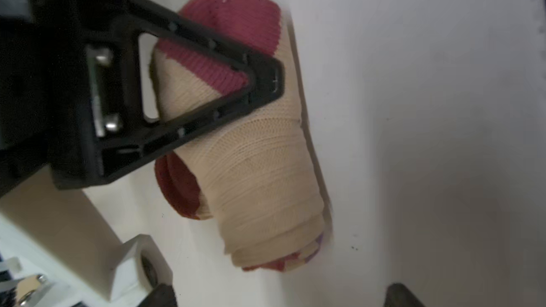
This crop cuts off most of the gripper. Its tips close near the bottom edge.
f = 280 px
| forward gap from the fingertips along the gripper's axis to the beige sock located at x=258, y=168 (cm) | 4 |
